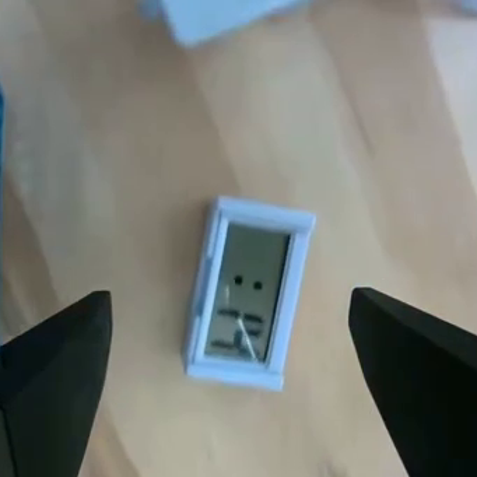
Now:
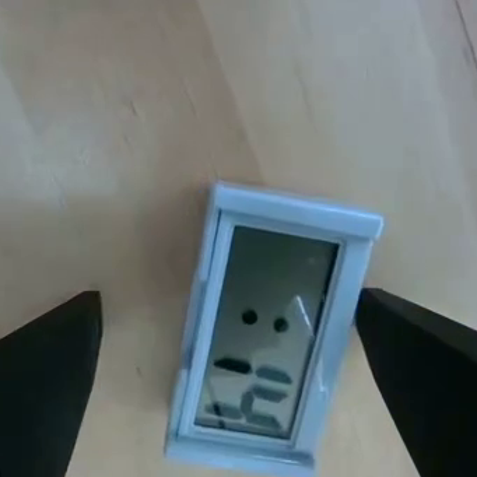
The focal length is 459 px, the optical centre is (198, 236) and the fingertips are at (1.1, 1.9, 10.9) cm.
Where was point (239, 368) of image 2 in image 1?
[232, 315]
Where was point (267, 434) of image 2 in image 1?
[251, 360]
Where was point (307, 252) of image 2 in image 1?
[271, 239]
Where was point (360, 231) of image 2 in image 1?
[303, 223]
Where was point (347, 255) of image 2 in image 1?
[296, 240]
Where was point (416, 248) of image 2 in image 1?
[336, 239]
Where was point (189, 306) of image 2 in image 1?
[198, 275]
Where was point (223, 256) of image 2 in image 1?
[222, 242]
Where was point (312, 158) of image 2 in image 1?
[273, 185]
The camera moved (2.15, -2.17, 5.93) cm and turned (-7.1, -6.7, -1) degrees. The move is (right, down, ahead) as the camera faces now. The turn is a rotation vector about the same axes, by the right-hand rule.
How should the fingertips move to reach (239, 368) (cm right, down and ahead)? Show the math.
Match in image 1: (232, 315)
Lens distortion: small
With the camera's turn undone = (232, 315) rotated by (7.1, 6.7, 1) degrees = (285, 259)
Shift in y = 259 - 368 = -109 px
Pixels from centre = 259 - 236 = 23 px
Depth = (focal length * move down - pixels from centre * move ahead) / shift = (459 * (-2.17) - 23 * 5.93) / (-109) = (-996.03 - 136.39) / (-109) = -1132.42 / (-109) = 10.4 cm
Right of the camera = (x - centre x) * depth / focal length = (239 - 198) * 10.4 / 459 = 0.9 cm
Down from the camera = (y - centre y) * depth / focal length = (368 - 236) * 10.4 / 459 = 3.0 cm
From the fingertips = (right, down, depth) - fingertips = (0.9, 3.0, 10.4) - (1.1, 1.9, 10.9) = (-0.2, 1.1, -0.5) cm
If I closed now, would that point be between the fingertips? yes
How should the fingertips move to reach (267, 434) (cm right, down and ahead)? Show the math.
Match in image 1: (251, 360)
Lens distortion: small
With the camera's turn undone = (251, 360) rotated by (7.1, 6.7, 1) degrees = (303, 304)
Shift in y = 304 - 434 = -130 px
Pixels from centre = 304 - 236 = 68 px
Depth = (focal length * move down - pixels from centre * move ahead) / shift = (459 * (-2.17) - 68 * 5.93) / (-130) = (-996.03 - 403.24) / (-130) = -1399.27 / (-130) = 10.8 cm
Right of the camera = (x - centre x) * depth / focal length = (267 - 198) * 10.8 / 459 = 1.6 cm
Down from the camera = (y - centre y) * depth / focal length = (434 - 236) * 10.8 / 459 = 4.7 cm
From the fingertips = (right, down, depth) - fingertips = (1.6, 4.7, 10.8) - (1.1, 1.9, 10.9) = (0.5, 2.8, -0.1) cm
If I closed now, would that point be between the fingertips? no
